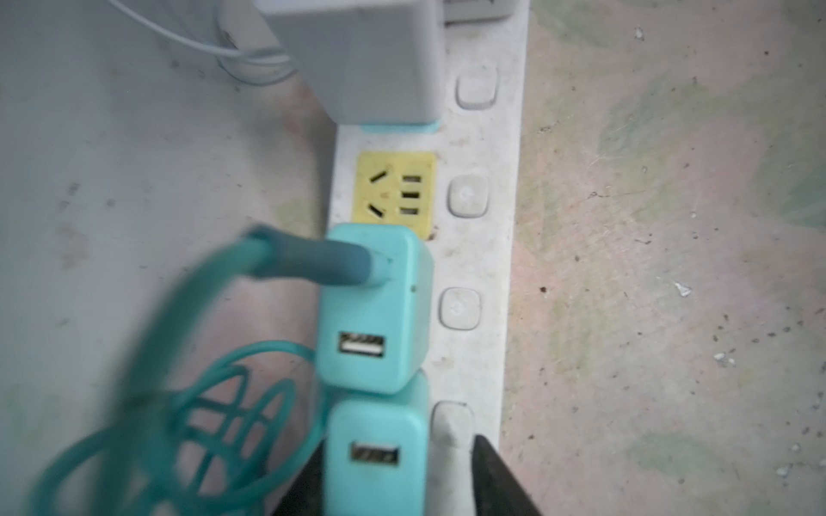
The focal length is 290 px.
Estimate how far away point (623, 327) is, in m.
0.13
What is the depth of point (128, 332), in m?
0.16
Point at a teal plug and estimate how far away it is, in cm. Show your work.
Pixel: (374, 477)
Edges: (326, 442), (427, 444)
Size in the image = √((427 − 326)² + (444 − 442)²) = 101 px
Real size ≈ 2.5 cm
Distance from the camera = focal length × real size ÷ size in the image = 290 × 2.5 ÷ 101 = 7.2 cm
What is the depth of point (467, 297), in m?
0.11
